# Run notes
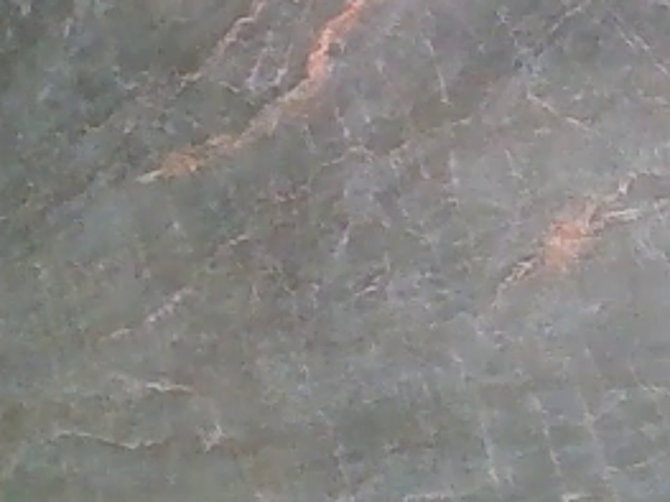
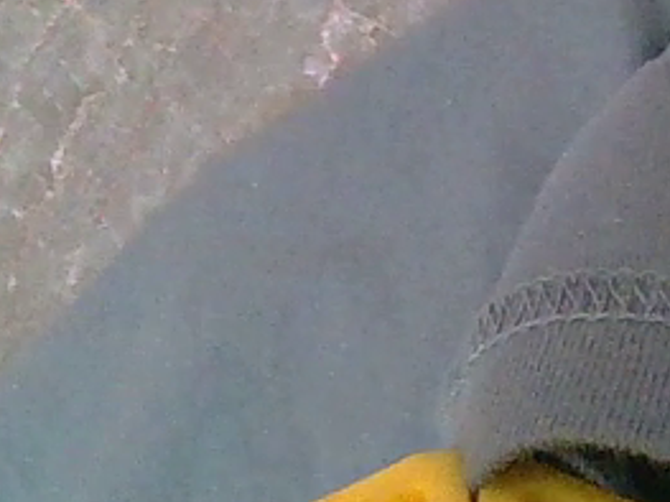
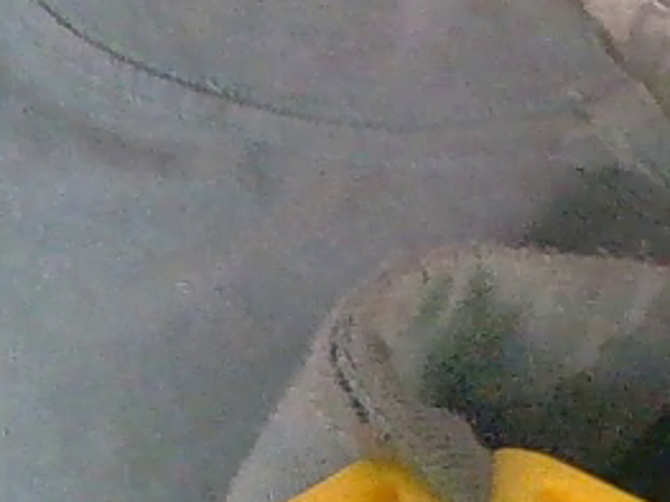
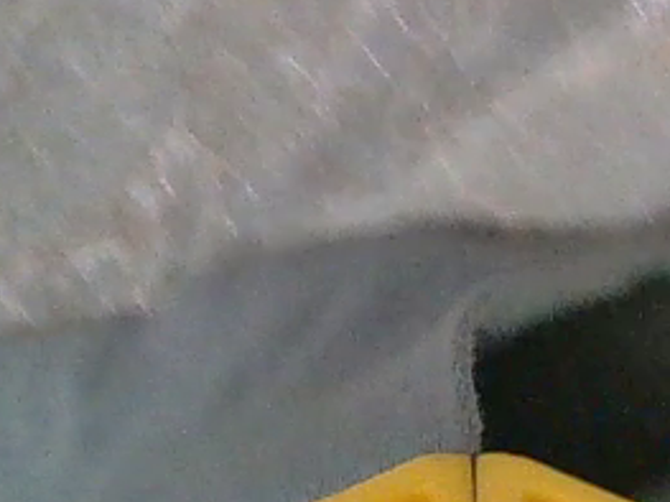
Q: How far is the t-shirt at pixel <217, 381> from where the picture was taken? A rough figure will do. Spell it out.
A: twenty-six centimetres
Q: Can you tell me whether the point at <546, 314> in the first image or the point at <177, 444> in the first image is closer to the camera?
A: the point at <546, 314> in the first image
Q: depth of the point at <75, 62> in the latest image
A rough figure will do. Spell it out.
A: twenty-six centimetres
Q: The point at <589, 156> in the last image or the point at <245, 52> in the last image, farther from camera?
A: the point at <245, 52> in the last image
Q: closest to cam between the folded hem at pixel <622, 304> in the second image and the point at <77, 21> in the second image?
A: the folded hem at pixel <622, 304> in the second image
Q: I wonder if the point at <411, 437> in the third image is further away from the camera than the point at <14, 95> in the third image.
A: no
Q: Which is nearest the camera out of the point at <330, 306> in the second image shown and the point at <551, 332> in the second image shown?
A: the point at <551, 332> in the second image shown
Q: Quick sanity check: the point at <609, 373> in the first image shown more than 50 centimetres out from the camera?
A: no
